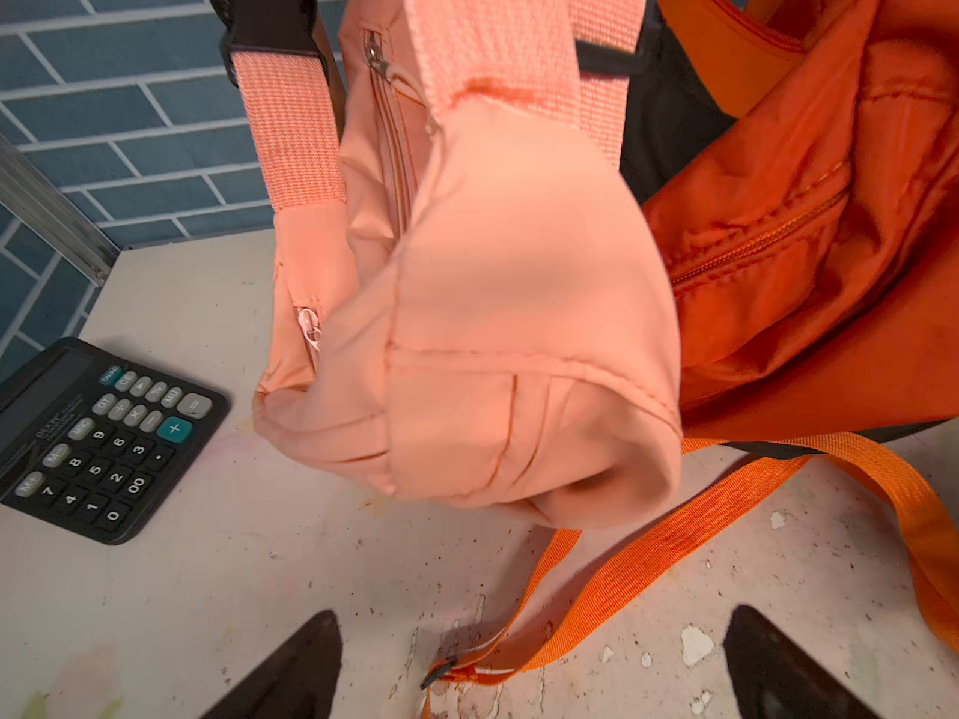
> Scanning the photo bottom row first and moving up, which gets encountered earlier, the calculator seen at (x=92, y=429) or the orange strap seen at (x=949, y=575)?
The orange strap
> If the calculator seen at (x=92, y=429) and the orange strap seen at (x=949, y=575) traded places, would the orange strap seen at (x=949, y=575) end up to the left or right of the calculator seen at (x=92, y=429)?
Left
